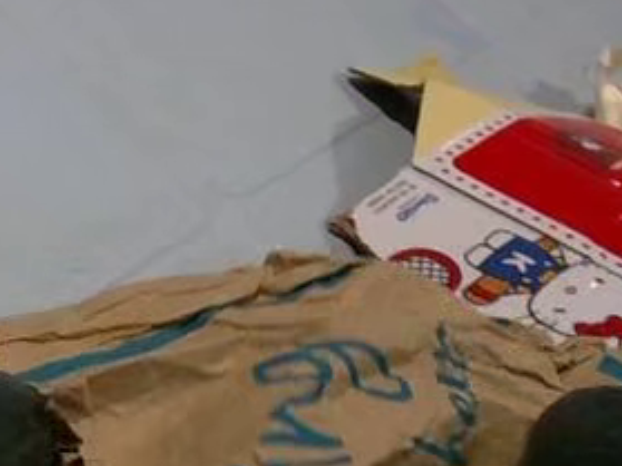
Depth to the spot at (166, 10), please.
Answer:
0.251 m
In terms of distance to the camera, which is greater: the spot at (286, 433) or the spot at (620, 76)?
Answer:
the spot at (620, 76)
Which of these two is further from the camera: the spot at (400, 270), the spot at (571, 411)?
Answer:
the spot at (400, 270)
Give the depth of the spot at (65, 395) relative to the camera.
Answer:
0.098 m
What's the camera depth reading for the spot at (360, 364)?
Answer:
0.108 m
